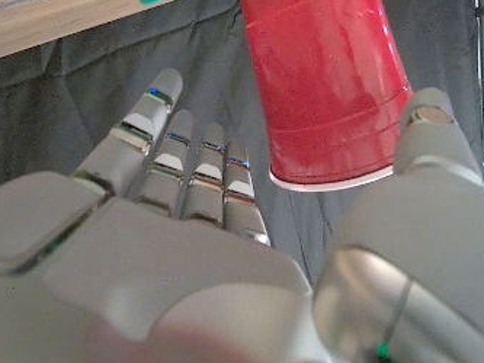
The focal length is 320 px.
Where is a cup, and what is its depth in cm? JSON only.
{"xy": [332, 42], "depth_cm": 15.3}
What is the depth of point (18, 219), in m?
0.062
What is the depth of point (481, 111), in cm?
109.4
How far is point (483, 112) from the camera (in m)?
1.100
